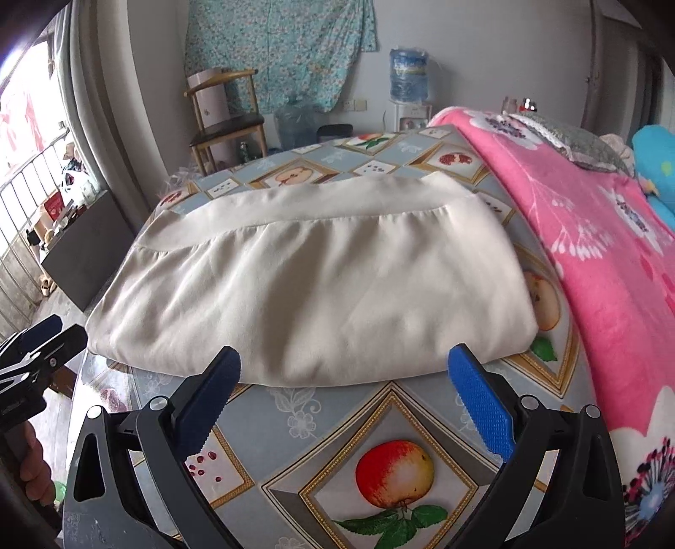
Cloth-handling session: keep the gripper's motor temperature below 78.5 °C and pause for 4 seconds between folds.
Prompt: Depth-wise, which is further back, point x=183, y=408 or point x=356, y=240? Reply in plain English.
Response: Point x=356, y=240 is more distant.

Prompt: How far are point x=183, y=408 and the folded cream fabric garment near x=311, y=279 from each other? [centimetres] Reply in plain English.
Response: I get 16.4 cm.

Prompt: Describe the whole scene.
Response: A cream cloth item is spread on a table with a fruit-patterned covering, and black gripper jaws with blue pads reach in from the bottom. A bright pink floral blanket is on the right, while a chair, a large blue water bottle and a hanging teal floral cloth are at the back. A railing and a bright window or balcony area are on the left.

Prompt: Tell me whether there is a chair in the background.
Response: Yes, a wooden chair stands behind the table.

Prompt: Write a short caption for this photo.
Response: A cream piece of fabric lies on a patterned tablecloth in front of a gripper's open jaws.

Prompt: Work out how much farther point x=180, y=130 lies from the camera than point x=343, y=293 does. [centimetres] Reply in plain English.
Response: About 102.1 cm.

Prompt: Range to the folded cream fabric garment near x=311, y=279? [centimetres] Reply in plain English.
Response: Close to 22.1 cm.

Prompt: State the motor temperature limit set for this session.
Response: 78.5 °C

